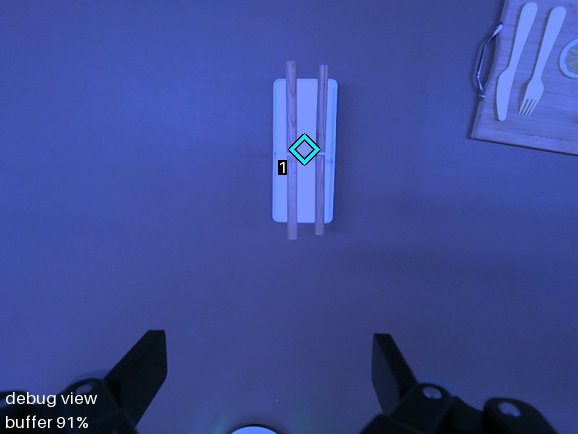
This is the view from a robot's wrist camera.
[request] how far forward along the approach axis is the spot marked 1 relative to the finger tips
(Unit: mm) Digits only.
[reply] 389
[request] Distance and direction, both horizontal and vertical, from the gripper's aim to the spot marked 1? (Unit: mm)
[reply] right: 30, up: 138
